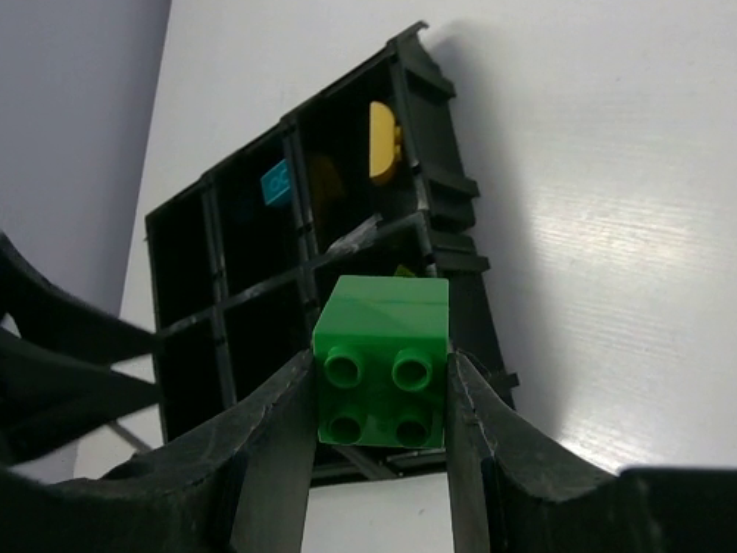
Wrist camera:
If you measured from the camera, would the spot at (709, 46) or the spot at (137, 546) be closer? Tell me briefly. I'd say the spot at (137, 546).
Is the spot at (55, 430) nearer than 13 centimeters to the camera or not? no
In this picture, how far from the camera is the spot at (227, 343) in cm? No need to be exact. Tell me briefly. Somewhere near 52 centimeters.
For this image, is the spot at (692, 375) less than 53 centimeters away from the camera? yes
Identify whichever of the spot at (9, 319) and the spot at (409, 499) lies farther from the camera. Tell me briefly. The spot at (409, 499), by depth.
